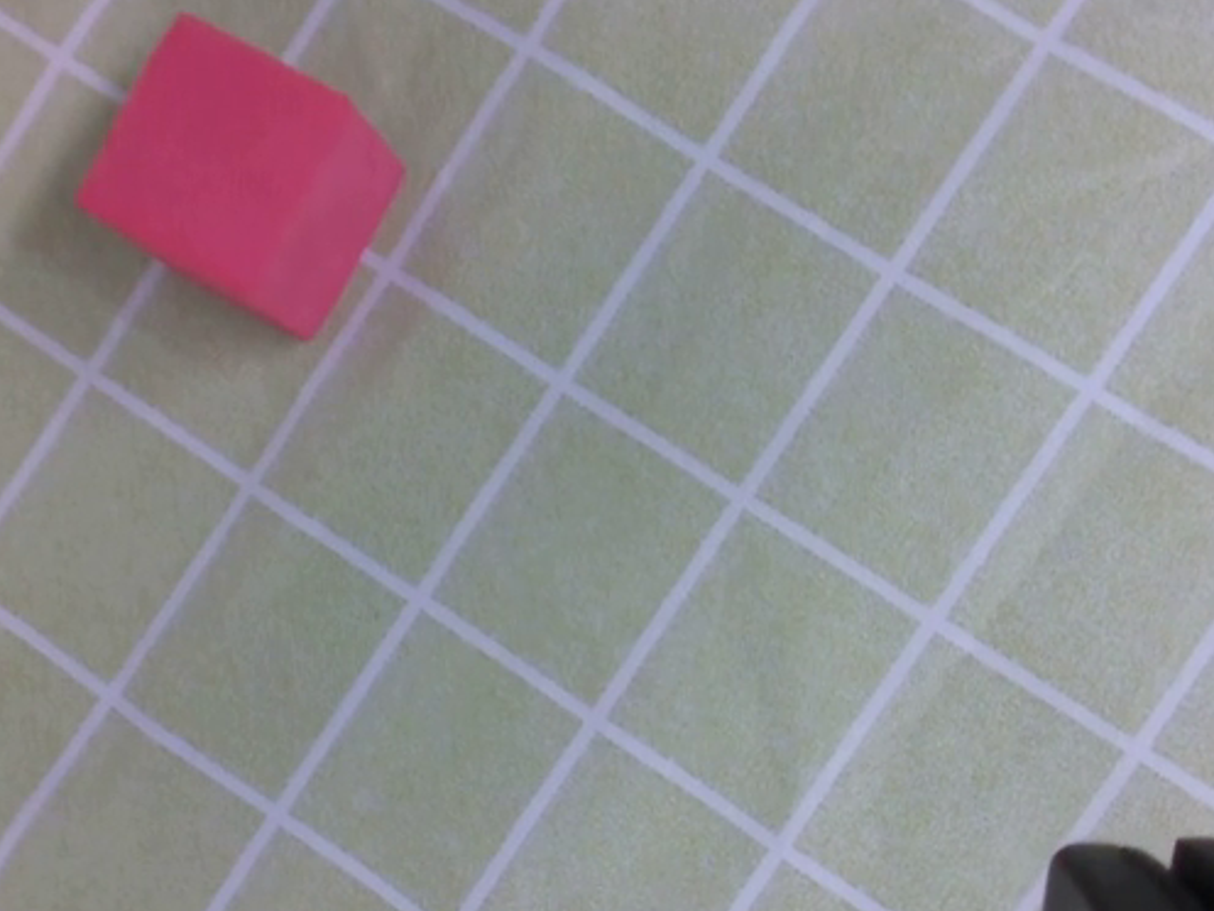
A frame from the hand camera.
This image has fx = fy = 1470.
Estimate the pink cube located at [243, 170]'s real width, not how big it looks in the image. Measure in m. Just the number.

0.047

